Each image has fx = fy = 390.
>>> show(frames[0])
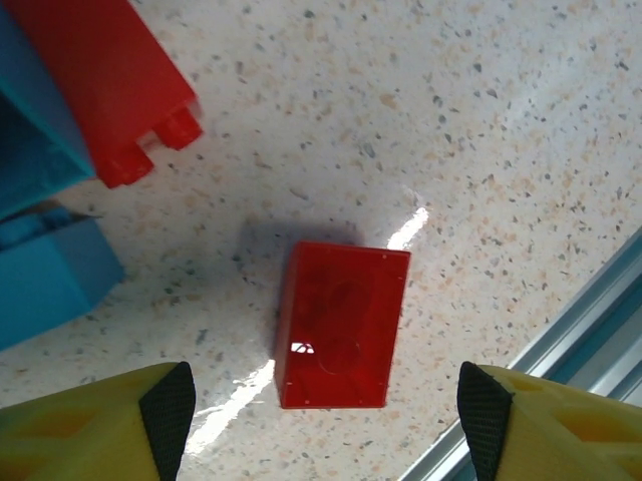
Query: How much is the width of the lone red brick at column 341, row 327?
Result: 36 millimeters
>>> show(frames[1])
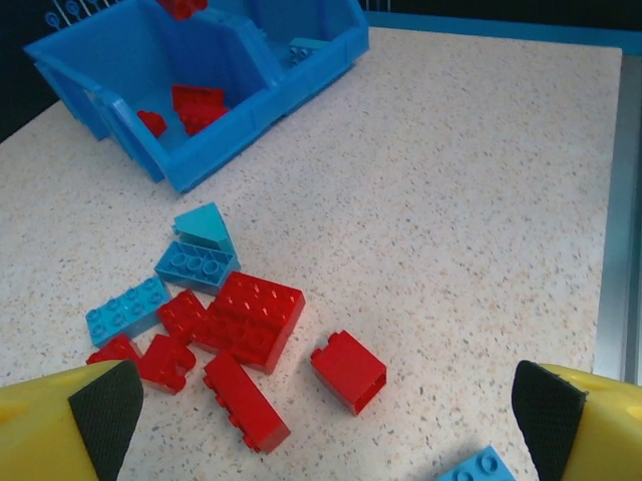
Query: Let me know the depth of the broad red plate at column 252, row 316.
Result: 289 millimeters
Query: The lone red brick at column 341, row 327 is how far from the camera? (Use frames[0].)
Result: 112 millimeters
